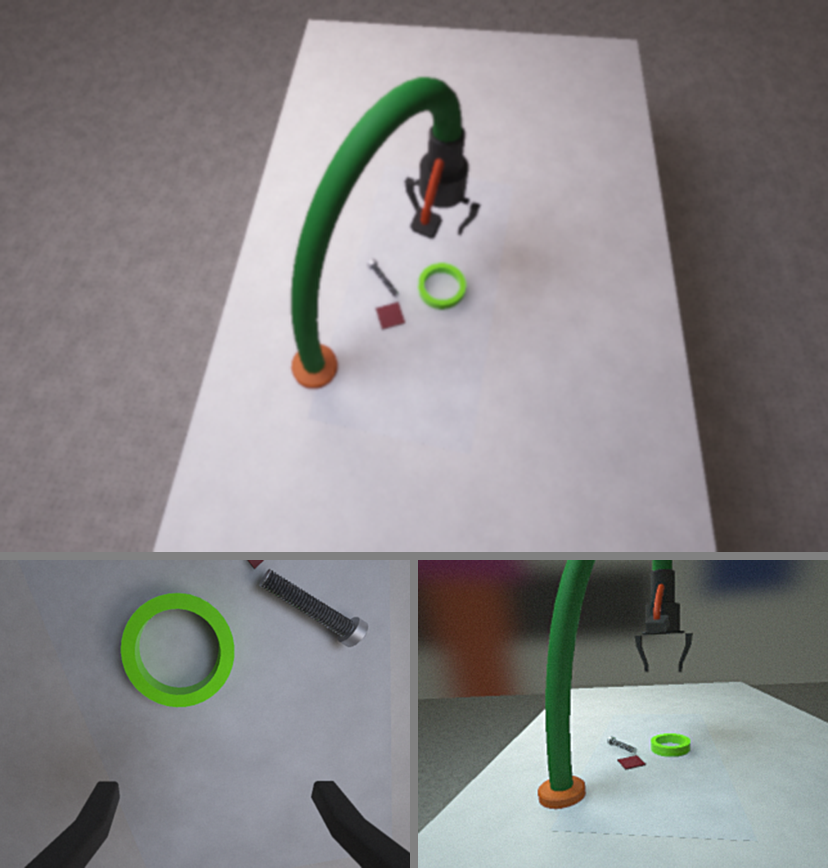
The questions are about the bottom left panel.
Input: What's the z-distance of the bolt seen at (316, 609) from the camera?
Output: Roughly 263 mm from the viewpoint.
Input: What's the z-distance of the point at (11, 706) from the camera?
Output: Roughly 307 mm from the viewpoint.
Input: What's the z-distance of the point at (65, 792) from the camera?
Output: Roughly 349 mm from the viewpoint.
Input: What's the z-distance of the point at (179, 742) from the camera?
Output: Roughly 329 mm from the viewpoint.
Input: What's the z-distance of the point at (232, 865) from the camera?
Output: Roughly 398 mm from the viewpoint.
